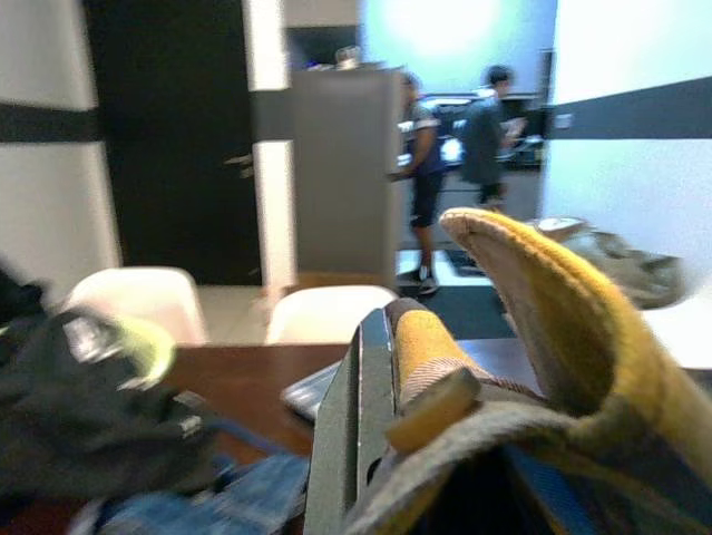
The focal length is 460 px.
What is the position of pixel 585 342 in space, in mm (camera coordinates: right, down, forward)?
(37, 12, 72)

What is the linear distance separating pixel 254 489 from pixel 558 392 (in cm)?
38.3

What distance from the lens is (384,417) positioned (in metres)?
0.074

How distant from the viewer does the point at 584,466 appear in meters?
0.060

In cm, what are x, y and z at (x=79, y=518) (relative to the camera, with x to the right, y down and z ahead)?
(-22.5, 20.5, 37.2)

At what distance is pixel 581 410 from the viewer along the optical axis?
0.078m

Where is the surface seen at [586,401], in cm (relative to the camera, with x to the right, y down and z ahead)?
(3.9, 2.3, 7.6)

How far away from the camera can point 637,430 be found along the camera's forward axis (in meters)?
0.058

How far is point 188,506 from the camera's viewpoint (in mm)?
386

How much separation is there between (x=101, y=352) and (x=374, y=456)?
1.730ft

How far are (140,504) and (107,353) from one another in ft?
0.647

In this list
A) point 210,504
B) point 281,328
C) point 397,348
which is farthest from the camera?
point 281,328

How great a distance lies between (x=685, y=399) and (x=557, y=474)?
0.019 metres

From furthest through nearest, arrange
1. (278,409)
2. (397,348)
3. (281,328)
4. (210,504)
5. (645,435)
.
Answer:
(281,328) → (278,409) → (210,504) → (397,348) → (645,435)

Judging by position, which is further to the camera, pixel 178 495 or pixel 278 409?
pixel 278 409

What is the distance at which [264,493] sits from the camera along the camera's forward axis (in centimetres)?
39.7

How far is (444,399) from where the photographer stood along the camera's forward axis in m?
0.067

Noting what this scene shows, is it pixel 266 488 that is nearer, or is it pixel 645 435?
pixel 645 435

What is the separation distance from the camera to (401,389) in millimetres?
74

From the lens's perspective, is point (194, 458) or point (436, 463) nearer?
point (436, 463)

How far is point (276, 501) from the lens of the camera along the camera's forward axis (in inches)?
15.35

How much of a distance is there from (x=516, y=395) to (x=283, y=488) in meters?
0.385
